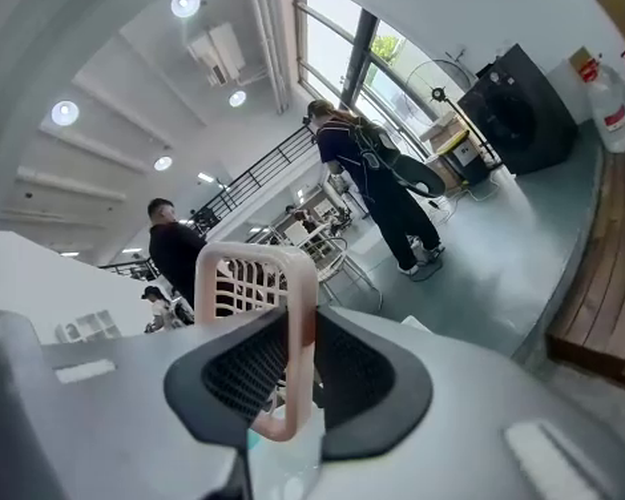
> Is the spot at pixel column 361, row 153 or is the spot at pixel column 277, row 136 the farther one from the camera?
The spot at pixel column 277, row 136
> Is the spot at pixel column 250, row 210 or is the spot at pixel column 439, row 81 the farther one from the camera?
The spot at pixel column 250, row 210
> Is the spot at pixel column 379, row 253 or is the spot at pixel column 200, row 145 the farther one from the camera?
The spot at pixel column 200, row 145
> Where along the depth axis is the spot at pixel column 275, row 56, counting from the camera? Round it. Say it as you would aloud.
Three hundred thirty-nine centimetres
